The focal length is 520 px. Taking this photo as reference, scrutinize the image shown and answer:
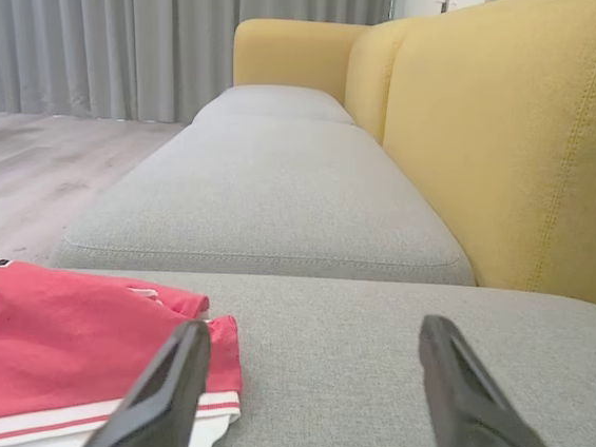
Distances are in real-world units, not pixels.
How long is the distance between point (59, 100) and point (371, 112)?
2751mm

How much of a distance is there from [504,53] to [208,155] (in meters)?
0.53

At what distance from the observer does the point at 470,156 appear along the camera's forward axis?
0.81 m

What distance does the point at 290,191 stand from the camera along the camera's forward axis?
791 mm

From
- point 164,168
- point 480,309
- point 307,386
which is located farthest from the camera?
point 164,168

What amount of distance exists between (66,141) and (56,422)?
116.21 inches

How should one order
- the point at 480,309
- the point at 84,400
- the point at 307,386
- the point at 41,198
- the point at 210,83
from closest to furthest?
the point at 84,400 → the point at 307,386 → the point at 480,309 → the point at 41,198 → the point at 210,83

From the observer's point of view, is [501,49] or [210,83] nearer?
[501,49]

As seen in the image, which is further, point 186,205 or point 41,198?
point 41,198

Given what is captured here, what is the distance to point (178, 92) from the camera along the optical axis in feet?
12.34

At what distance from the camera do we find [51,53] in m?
3.67

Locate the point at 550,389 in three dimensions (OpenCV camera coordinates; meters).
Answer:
(0.167, 0.110, 0.329)

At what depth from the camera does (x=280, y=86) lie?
273.5 cm

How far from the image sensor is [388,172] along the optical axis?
3.379ft

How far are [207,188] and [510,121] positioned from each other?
1.410 feet

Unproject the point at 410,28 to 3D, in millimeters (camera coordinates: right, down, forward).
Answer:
(334, -570, 1613)

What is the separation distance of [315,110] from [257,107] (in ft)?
0.68

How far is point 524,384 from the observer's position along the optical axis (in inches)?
13.12

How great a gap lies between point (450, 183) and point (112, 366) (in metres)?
0.73

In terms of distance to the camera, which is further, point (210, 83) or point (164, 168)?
point (210, 83)

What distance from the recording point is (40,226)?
5.480ft

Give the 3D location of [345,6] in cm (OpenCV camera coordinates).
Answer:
(31.4, -141.5, 362.1)

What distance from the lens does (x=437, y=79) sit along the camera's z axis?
1089mm
